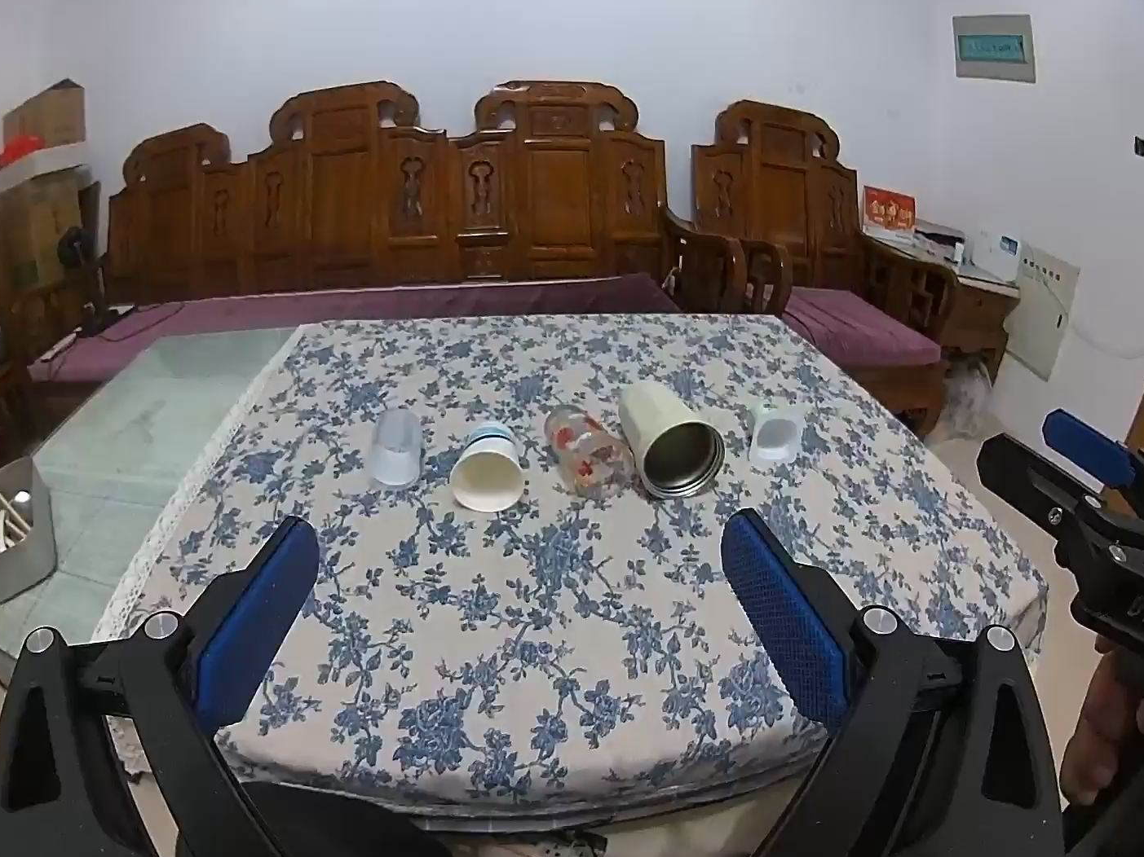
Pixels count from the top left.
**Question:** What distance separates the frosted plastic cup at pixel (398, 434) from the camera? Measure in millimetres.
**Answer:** 519 millimetres.

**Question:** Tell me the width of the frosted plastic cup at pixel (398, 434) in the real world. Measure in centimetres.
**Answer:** 5.3 centimetres.

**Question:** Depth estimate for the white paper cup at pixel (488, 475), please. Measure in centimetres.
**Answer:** 47.5 centimetres.

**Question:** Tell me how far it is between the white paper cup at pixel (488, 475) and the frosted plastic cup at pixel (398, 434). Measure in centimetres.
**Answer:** 11.3 centimetres.

